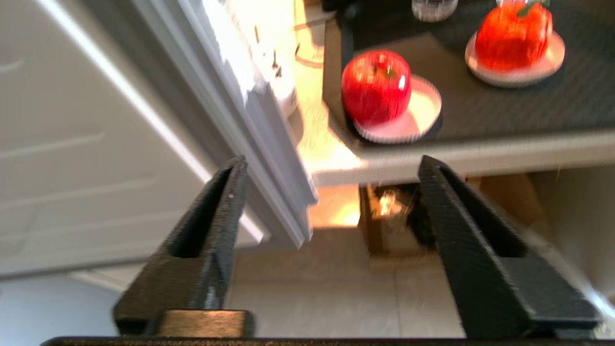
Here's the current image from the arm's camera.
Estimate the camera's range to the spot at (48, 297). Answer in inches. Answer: 23.9in.
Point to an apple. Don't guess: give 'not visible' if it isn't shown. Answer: (375, 86)
